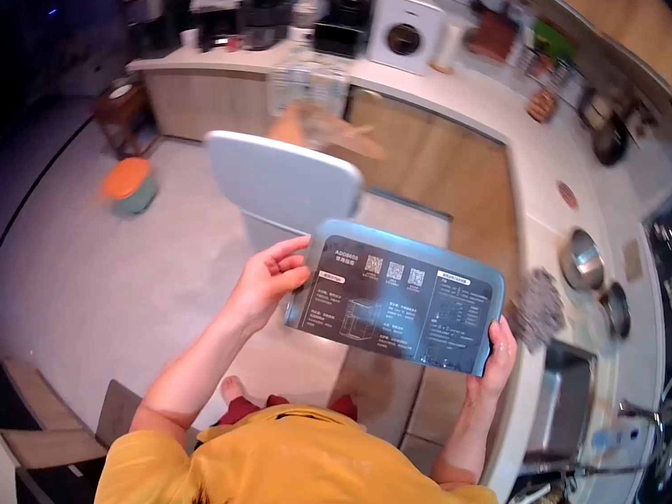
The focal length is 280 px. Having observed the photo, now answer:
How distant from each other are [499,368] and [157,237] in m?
1.59

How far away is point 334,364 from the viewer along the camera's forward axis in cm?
127.9

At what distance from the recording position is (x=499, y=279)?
12.72 inches

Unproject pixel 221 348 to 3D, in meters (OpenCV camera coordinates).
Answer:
(-0.131, 0.112, 0.287)

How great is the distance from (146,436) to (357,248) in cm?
31.8

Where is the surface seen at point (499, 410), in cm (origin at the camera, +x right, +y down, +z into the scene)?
(43.6, 41.2, 54.2)

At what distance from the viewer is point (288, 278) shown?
29.7 centimetres

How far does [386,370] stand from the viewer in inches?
51.79

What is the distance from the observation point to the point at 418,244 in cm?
33.9

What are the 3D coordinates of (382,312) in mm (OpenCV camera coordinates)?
(54, 71, 316)

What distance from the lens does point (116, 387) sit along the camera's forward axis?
908mm

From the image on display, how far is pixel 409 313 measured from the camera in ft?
1.04

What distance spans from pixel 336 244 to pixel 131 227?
1501 millimetres

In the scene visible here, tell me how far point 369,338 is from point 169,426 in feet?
0.91

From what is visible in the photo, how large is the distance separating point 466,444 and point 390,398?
41.34 inches

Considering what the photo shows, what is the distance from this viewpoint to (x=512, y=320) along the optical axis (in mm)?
664

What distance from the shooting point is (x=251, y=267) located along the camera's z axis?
30.4 centimetres
